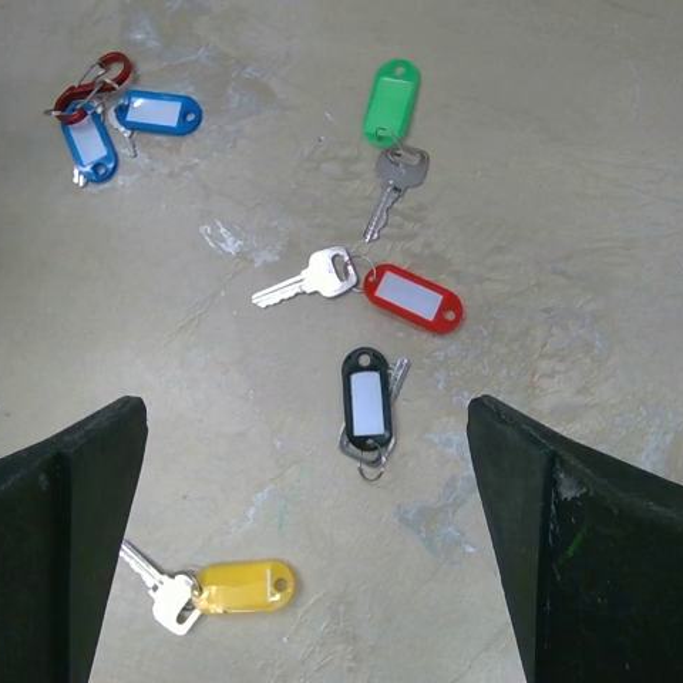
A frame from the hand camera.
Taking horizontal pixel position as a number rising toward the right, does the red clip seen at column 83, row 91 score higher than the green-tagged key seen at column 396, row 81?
no
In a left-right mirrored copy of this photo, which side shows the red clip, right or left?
right
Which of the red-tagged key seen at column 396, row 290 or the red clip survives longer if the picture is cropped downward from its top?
the red-tagged key
